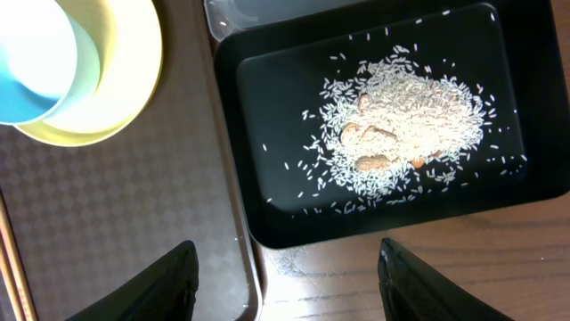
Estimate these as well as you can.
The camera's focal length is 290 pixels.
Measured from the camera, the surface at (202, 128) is 11 inches away.
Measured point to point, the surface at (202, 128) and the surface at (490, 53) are 11 inches apart.
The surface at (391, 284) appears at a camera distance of 3 inches.
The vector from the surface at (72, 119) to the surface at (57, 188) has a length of 3 inches.
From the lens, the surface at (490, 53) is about 10 inches away.
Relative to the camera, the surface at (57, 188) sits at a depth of 12 inches.
